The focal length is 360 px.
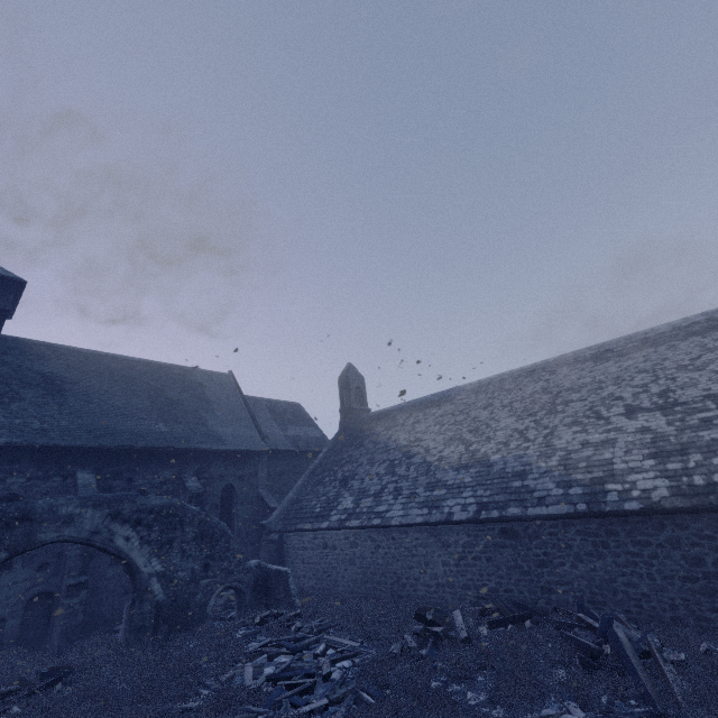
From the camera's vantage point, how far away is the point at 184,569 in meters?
12.6

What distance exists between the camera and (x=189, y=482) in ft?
57.1

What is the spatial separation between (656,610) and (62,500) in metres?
16.5

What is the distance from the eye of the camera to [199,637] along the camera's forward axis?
11688 mm

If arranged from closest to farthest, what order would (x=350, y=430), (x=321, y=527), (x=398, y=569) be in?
(x=398, y=569) < (x=321, y=527) < (x=350, y=430)

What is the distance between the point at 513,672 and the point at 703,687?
116 inches

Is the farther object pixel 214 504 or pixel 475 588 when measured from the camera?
pixel 214 504

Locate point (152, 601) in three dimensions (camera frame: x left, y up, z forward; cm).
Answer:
(675, -792, 1171)

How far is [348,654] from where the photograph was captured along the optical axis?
30.3 ft

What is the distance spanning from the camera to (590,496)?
9.94 metres

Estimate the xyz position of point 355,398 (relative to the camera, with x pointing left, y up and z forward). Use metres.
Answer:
(0.27, -2.75, 24.75)

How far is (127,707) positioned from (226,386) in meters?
18.8

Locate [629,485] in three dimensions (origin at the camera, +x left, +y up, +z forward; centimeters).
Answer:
(-722, -336, 957)

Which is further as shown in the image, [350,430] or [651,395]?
[350,430]

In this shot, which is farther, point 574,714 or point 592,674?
point 592,674

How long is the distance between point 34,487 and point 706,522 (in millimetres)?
21253

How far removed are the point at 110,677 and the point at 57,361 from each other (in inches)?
594

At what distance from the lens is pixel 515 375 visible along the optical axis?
707 inches

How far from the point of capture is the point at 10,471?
1351 cm

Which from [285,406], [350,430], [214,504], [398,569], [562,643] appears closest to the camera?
[562,643]

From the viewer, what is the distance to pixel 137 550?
11.9 m

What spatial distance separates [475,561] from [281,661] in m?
6.29

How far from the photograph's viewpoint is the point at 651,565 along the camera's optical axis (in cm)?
869
